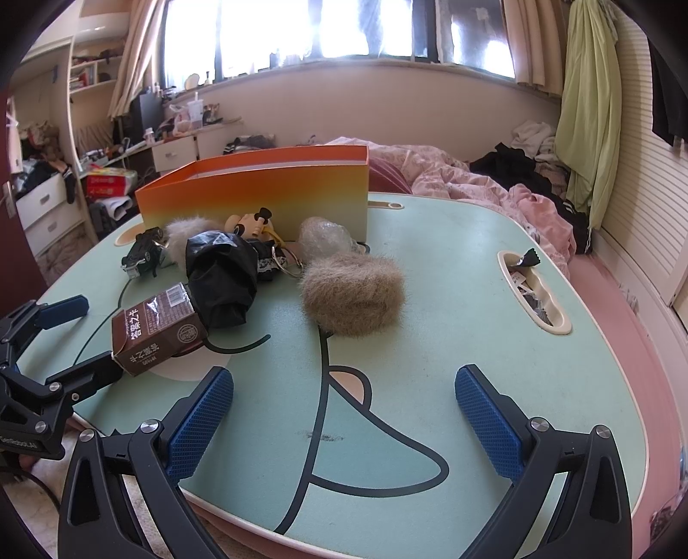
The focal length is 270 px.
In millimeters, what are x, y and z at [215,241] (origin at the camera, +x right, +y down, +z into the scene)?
(-67, -27, 126)

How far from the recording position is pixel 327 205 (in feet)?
0.66

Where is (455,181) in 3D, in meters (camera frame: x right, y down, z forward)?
(0.307, -0.307, 0.640)

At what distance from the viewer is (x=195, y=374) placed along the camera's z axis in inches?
4.62

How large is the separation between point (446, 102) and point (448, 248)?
4.145ft

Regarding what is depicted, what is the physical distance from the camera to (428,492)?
2.93 inches

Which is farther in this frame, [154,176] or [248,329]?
[154,176]

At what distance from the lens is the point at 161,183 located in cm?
23.6

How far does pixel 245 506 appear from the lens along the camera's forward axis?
0.07 m

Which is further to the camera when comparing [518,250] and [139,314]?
[518,250]

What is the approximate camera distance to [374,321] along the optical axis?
0.14 metres

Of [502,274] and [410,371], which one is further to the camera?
[502,274]

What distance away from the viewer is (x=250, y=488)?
0.249 feet

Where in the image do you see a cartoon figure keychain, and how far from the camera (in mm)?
(254, 224), 189 mm

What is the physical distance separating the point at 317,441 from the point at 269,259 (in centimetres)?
12.2

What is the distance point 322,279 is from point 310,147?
0.23 m

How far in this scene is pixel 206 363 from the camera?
124 millimetres

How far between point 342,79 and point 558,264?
1331 mm
